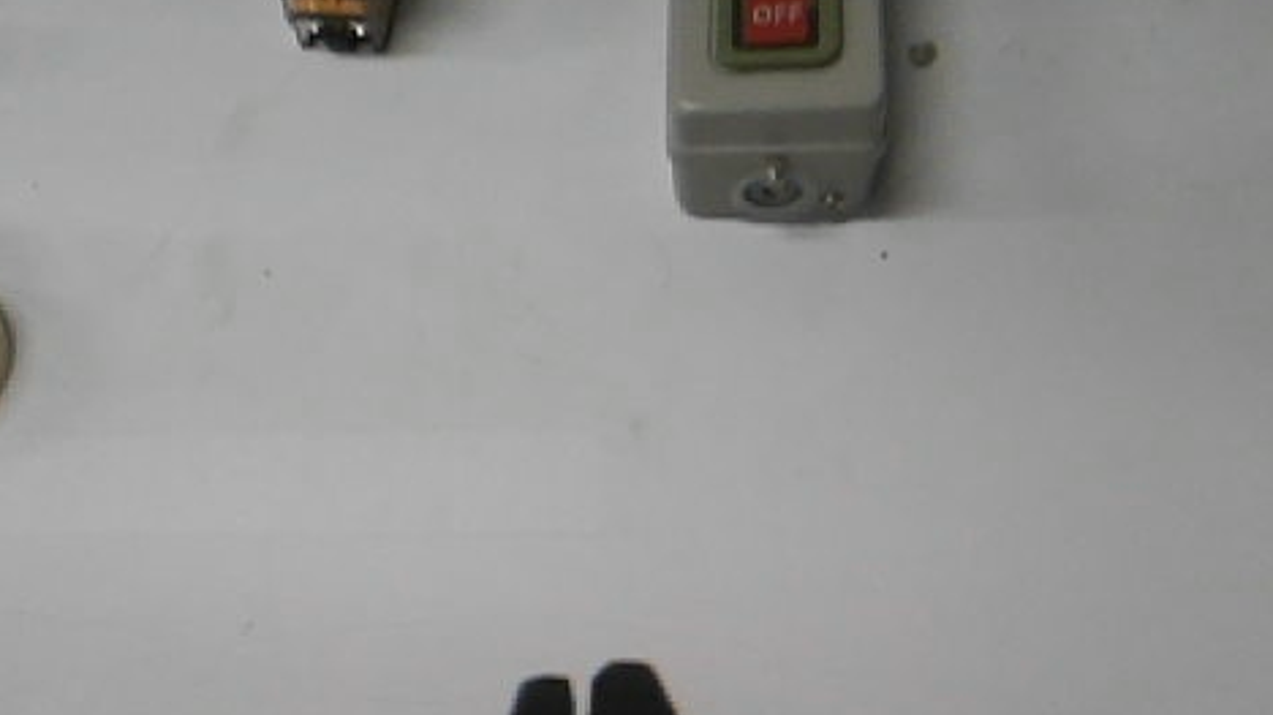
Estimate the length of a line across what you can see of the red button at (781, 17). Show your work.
True span: about 1.8 cm
Edge pixels: (743, 17), (811, 17)
Span in pixels = 811 - 743 = 68 px
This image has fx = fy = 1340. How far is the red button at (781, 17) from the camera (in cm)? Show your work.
Distance = focal length * true span / span in pixels = 1340 * 1.8 / 68 = 35.5 cm
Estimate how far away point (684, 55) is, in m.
0.366
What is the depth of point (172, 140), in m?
0.431
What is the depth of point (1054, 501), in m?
0.349
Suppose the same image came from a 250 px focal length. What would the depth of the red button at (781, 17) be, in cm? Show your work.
Distance = focal length * true span / span in pixels = 250 * 1.8 / 68 = 6.6 cm
